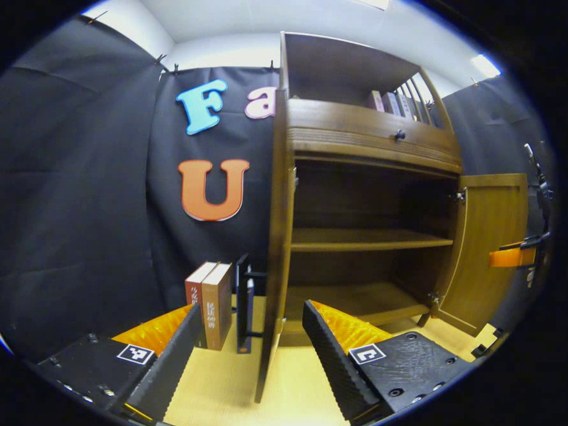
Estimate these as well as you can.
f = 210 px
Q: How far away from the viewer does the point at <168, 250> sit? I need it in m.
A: 0.798
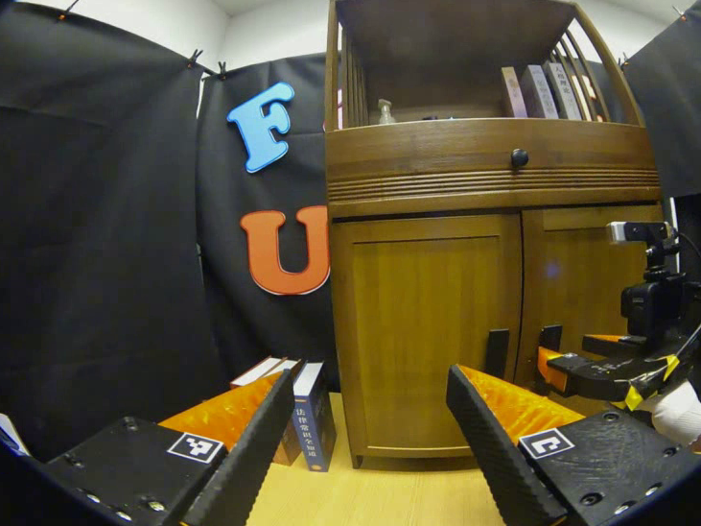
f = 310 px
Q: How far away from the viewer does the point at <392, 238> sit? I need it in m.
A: 0.407
